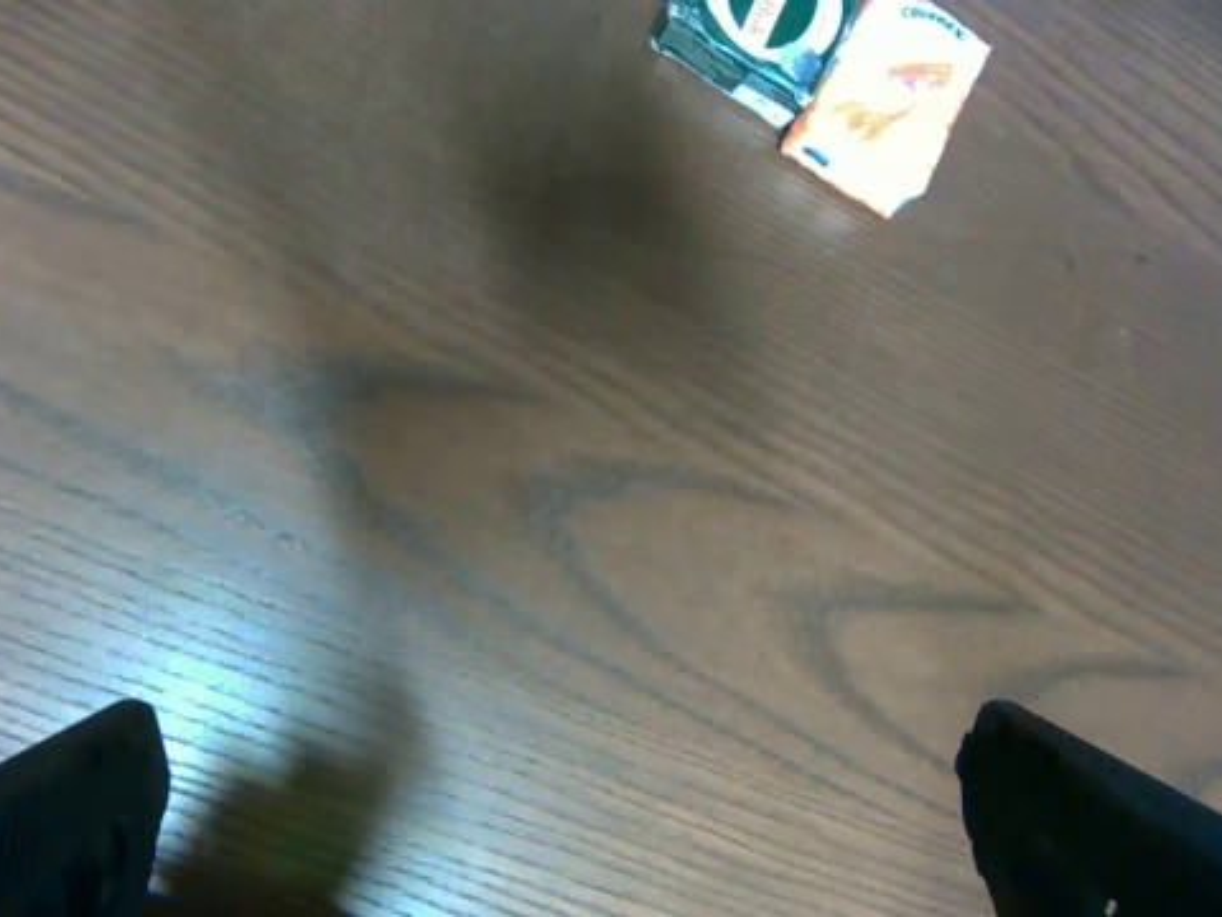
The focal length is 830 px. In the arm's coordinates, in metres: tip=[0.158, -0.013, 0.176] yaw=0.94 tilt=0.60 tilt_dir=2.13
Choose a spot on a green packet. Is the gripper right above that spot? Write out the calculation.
Green packet: pixel (757, 47)
Spot straight below the gripper: (412, 611)
Gap right in the picture ≈ 0.113 m
Gap up in the picture ≈ 0.199 m
Picture right, in the arm's axes = (cos(yaw), sin(yaw)) = (cos(0.94), sin(0.94)) = (0.590, 0.808)
Picture up, in the arm's axes = (-sin(yaw), cos(yaw)) = (-0.808, 0.590)
Move = gap right × picture right + gap up × picture up = 0.113 × (0.590, 0.808) + 0.199 × (-0.808, 0.590) = (-0.094, 0.209) m
Target = tip + move = (0.158, -0.013) + (-0.094, 0.209) = (0.064, 0.196) m
Distance to move = √((-0.094)² + 0.209²) = 0.229 m
Lined up (within 0.02 m)? 0.229 ≥ 0.02, so no
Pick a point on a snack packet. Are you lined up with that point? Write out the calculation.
Snack packet: pixel (869, 136)
Spot straight below the gripper: (412, 611)
Gap right in the picture ≈ 0.155 m
Gap up in the picture ≈ 0.170 m
Picture right, in the arm's axes = (cos(yaw), sin(yaw)) = (cos(0.94), sin(0.94)) = (0.590, 0.808)
Picture up, in the arm's axes = (-sin(yaw), cos(yaw)) = (-0.808, 0.590)
Move = gap right × picture right + gap up × picture up = 0.155 × (0.590, 0.808) + 0.170 × (-0.808, 0.590) = (-0.046, 0.226) m
Target = tip + move = (0.158, -0.013) + (-0.046, 0.226) = (0.112, 0.213) m
Distance to move = √((-0.046)² + 0.226²) = 0.231 m
Lined up (within 0.02 m)? 0.231 ≥ 0.02, so no
